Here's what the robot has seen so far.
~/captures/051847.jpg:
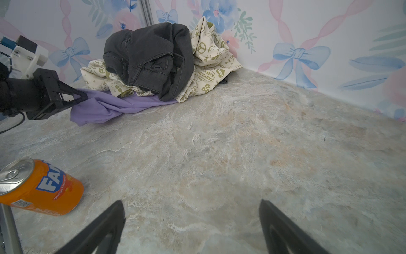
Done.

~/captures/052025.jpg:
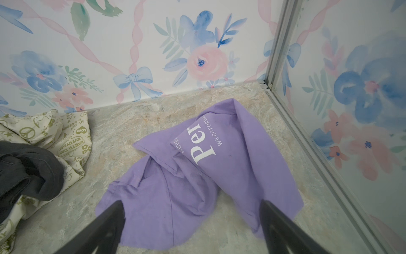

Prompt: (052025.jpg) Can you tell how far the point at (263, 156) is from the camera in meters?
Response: The camera depth at the point at (263, 156) is 0.270 m.

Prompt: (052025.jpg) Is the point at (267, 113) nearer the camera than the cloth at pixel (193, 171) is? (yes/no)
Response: no

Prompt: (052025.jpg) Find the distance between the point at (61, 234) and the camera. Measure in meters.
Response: Seen from the camera, the point at (61, 234) lies at a depth of 0.295 m.

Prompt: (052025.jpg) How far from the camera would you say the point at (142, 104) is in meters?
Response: The z-distance from the camera to the point at (142, 104) is 0.534 m.

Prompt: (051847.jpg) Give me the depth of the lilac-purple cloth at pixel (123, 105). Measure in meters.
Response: The z-distance from the camera to the lilac-purple cloth at pixel (123, 105) is 0.407 m.

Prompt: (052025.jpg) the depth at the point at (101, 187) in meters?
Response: The distance from the camera to the point at (101, 187) is 0.350 m.

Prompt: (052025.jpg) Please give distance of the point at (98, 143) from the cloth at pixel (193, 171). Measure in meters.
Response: The segment joining the point at (98, 143) and the cloth at pixel (193, 171) has a length of 0.325 m.

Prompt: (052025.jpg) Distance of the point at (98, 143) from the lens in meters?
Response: The depth of the point at (98, 143) is 0.441 m.

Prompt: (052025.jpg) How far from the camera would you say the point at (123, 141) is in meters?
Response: The point at (123, 141) has a depth from the camera of 0.434 m.

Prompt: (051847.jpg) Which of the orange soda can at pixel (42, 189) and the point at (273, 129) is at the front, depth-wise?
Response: In the depth comparison of the orange soda can at pixel (42, 189) and the point at (273, 129), the closer one is the orange soda can at pixel (42, 189).

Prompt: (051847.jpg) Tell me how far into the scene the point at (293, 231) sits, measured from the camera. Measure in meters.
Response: The camera depth at the point at (293, 231) is 0.064 m.

